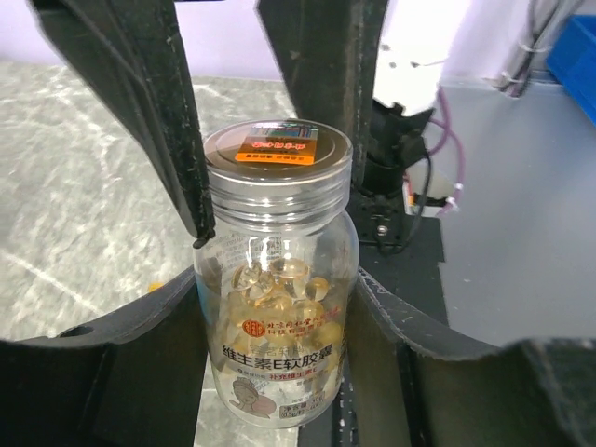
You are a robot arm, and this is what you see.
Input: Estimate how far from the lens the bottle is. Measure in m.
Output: 0.094 meters or so.
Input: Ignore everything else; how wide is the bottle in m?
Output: I'd put it at 0.047 meters.
